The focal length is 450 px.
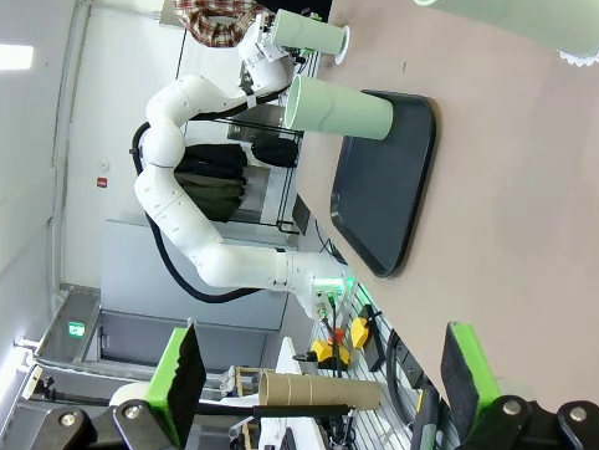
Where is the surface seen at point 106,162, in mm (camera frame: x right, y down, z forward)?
(-1994, -635, 4328)

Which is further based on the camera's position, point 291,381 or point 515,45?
point 291,381

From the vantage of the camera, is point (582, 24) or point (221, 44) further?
point (221, 44)

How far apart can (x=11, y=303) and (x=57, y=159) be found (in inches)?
58.82

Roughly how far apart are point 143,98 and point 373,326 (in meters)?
3.917

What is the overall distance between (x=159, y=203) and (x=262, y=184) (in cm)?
385.9

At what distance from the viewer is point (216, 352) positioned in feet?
17.488

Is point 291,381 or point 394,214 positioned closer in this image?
point 394,214

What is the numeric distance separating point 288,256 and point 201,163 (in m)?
3.306

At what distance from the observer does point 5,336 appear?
10.467 ft

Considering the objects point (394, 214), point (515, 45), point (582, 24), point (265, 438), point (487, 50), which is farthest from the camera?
point (265, 438)

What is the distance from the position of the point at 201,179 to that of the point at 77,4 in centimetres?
215.1

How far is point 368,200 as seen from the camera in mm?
743

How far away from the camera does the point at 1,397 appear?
9.869 ft

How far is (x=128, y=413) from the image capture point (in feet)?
0.307

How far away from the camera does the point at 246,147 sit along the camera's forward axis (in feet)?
15.262

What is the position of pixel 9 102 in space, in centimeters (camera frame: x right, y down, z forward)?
(-219.4, -90.3, 281.6)

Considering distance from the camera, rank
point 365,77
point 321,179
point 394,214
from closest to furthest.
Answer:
point 394,214, point 365,77, point 321,179

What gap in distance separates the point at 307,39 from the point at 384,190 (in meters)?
0.488

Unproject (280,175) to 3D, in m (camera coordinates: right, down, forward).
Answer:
(-0.210, -0.532, 4.876)

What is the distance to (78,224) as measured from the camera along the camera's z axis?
4.514 m

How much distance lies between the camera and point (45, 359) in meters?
3.629

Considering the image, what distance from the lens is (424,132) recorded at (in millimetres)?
569
